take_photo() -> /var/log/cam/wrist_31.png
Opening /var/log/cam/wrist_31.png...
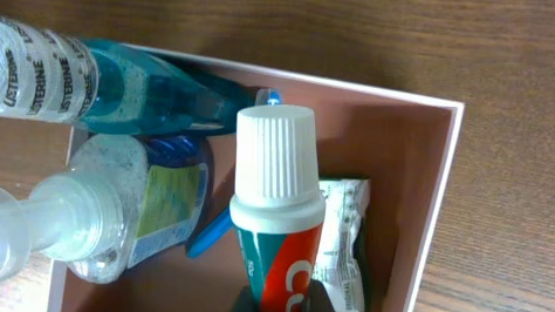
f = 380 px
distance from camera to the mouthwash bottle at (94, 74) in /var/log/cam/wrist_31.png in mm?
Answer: 139mm.
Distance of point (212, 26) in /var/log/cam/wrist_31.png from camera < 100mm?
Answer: Nope.
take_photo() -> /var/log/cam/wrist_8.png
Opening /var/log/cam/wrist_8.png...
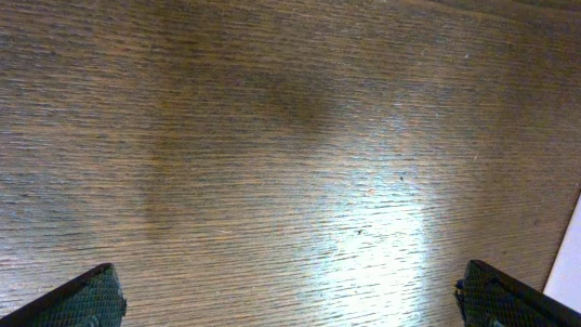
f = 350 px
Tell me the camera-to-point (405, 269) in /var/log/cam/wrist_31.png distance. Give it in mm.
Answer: 202mm.
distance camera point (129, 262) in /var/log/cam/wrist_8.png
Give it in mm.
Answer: 115mm.
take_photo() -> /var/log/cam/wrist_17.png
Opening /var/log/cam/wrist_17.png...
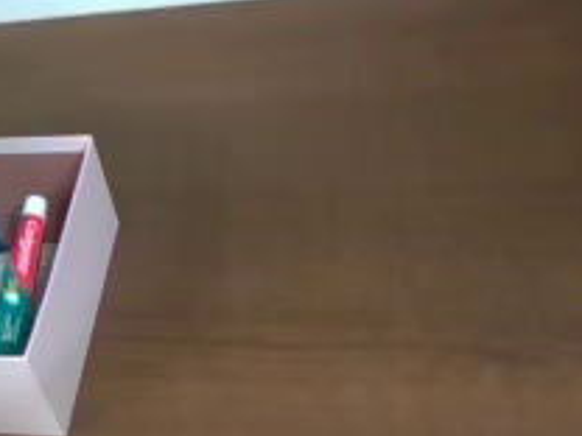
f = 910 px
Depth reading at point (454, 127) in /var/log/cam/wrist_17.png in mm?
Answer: 741mm.
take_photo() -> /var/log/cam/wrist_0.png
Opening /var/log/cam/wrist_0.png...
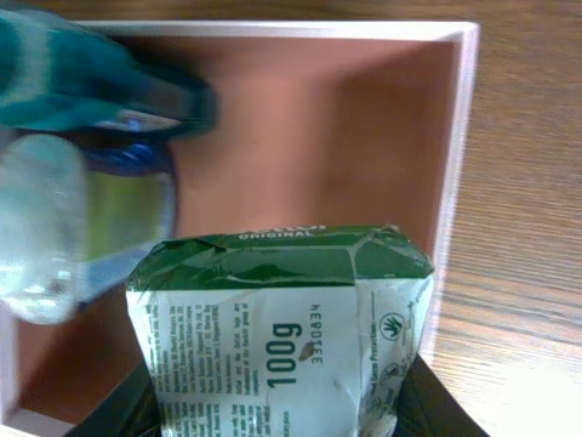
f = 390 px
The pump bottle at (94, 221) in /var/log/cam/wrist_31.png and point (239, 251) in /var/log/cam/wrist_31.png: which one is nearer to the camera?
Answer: The pump bottle at (94, 221) in /var/log/cam/wrist_31.png.
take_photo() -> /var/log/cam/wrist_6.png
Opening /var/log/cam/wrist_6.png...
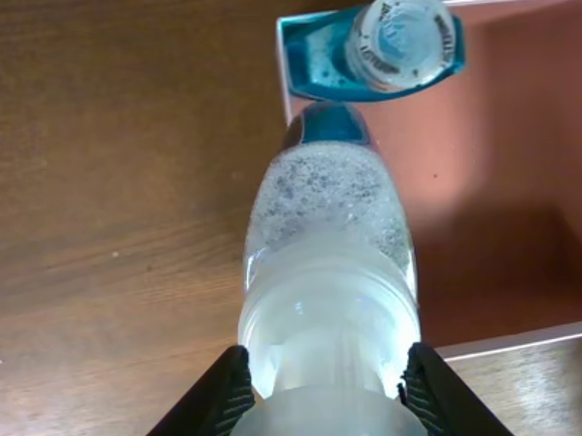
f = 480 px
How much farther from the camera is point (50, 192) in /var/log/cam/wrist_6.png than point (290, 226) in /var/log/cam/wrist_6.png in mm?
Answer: 210mm.
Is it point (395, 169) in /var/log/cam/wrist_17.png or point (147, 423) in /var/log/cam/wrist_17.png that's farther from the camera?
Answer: Point (395, 169) in /var/log/cam/wrist_17.png.
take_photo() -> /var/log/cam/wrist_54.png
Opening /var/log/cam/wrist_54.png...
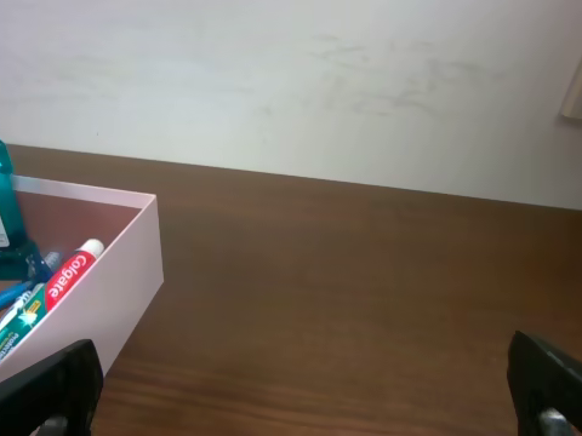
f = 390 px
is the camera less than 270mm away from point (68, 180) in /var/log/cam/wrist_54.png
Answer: Nope.
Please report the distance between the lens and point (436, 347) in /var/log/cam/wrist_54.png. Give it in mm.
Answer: 335mm.
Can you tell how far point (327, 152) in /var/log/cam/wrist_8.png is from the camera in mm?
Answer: 122mm.
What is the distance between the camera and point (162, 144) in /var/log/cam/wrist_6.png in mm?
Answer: 326mm.
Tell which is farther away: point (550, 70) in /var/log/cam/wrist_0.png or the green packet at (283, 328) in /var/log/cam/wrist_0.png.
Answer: Point (550, 70) in /var/log/cam/wrist_0.png.
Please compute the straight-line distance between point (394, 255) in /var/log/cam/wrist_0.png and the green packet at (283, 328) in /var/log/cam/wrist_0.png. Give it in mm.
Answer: 22mm.
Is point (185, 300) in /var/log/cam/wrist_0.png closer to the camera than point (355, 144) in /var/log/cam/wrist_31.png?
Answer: Yep.
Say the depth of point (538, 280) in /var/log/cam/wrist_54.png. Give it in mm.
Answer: 439mm.
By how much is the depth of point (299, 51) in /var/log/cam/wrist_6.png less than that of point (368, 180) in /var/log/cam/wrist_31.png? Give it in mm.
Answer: 47mm.
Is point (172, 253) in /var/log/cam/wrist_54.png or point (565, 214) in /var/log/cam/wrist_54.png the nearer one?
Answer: Point (172, 253) in /var/log/cam/wrist_54.png.
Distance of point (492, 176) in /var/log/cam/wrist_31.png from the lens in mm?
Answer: 243mm.
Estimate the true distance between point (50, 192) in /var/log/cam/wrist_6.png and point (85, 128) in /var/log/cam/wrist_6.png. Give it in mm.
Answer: 50mm.
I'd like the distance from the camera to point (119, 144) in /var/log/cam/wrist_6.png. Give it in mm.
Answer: 326mm.
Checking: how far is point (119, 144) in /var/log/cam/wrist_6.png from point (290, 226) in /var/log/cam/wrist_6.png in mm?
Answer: 239mm.
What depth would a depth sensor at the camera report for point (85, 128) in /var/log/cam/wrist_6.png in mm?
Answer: 323mm.
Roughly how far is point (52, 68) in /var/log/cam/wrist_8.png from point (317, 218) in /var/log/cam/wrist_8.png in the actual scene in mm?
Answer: 93mm.
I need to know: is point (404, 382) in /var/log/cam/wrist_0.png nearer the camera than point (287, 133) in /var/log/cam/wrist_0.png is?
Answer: Yep.
